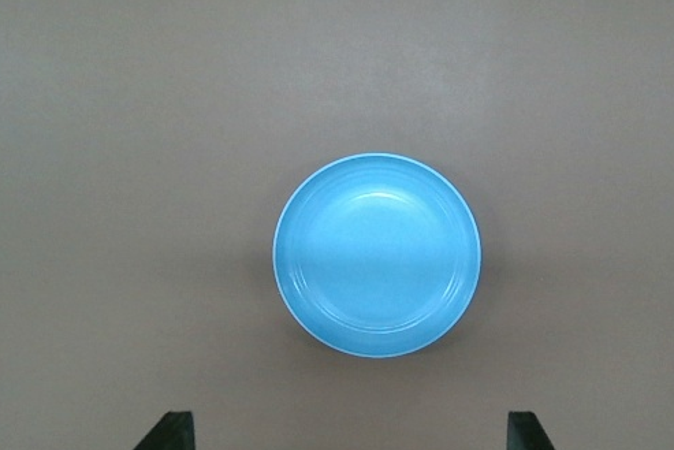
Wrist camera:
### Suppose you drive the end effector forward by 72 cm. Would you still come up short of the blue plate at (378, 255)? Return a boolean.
False

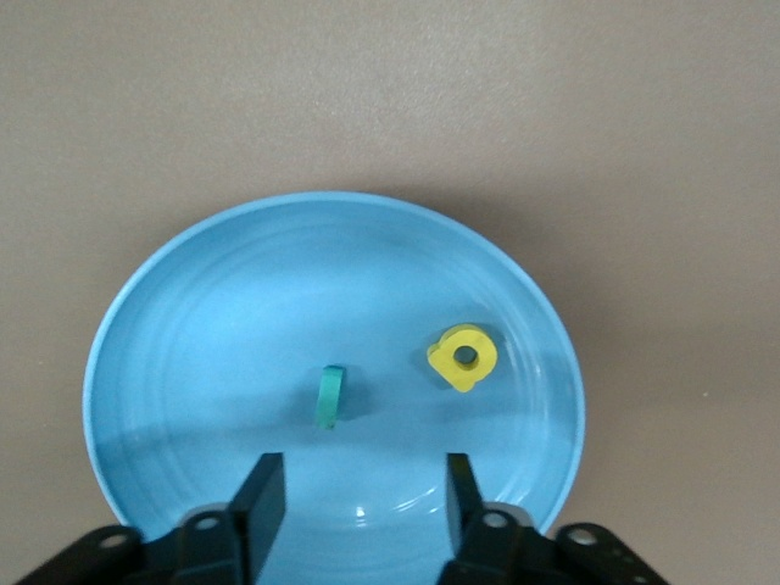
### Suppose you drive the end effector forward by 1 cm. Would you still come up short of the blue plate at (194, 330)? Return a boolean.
True

